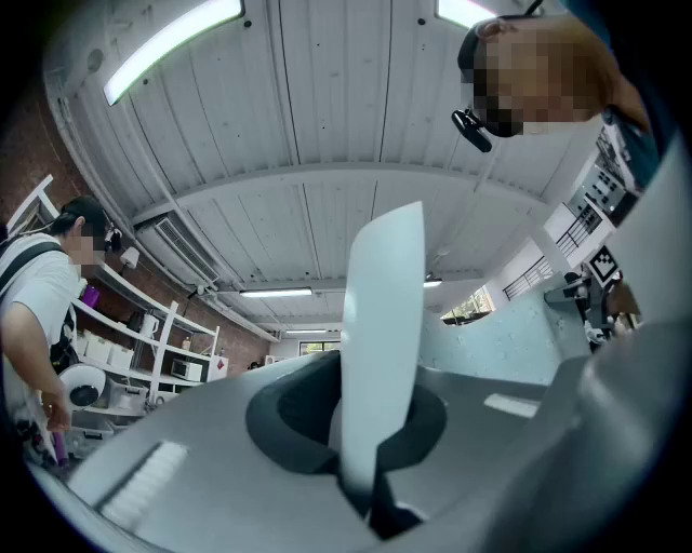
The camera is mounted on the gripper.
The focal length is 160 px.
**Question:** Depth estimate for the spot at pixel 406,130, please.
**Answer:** Roughly 1101 mm

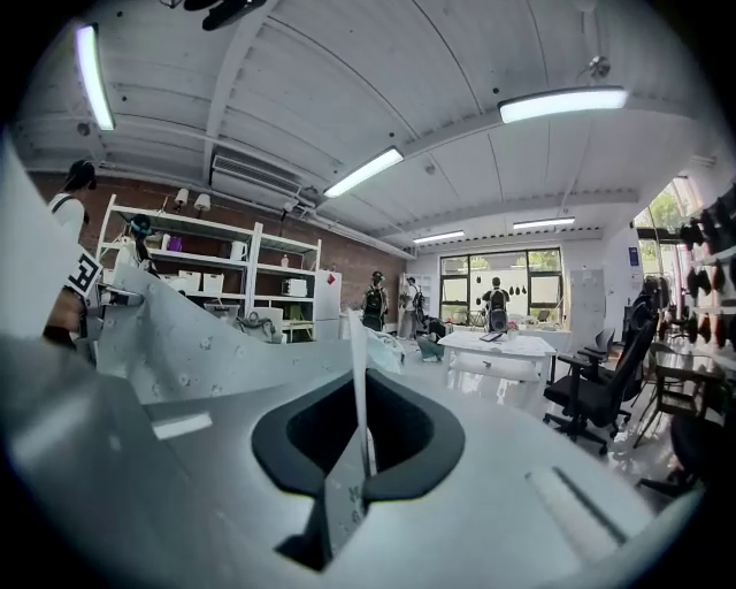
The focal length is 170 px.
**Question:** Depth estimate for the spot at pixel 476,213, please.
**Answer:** Roughly 2972 mm

